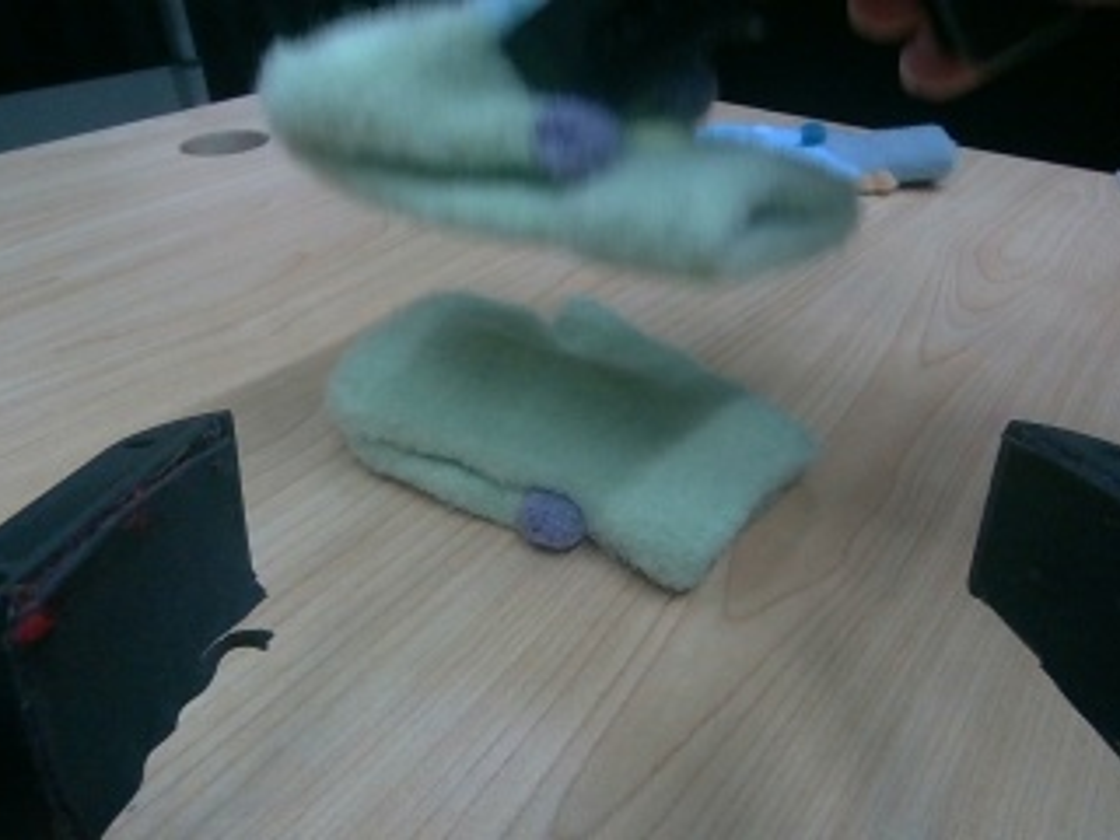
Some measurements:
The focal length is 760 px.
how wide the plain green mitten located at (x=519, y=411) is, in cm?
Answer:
~10.9 centimetres
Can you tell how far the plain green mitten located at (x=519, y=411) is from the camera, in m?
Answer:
~0.185 metres
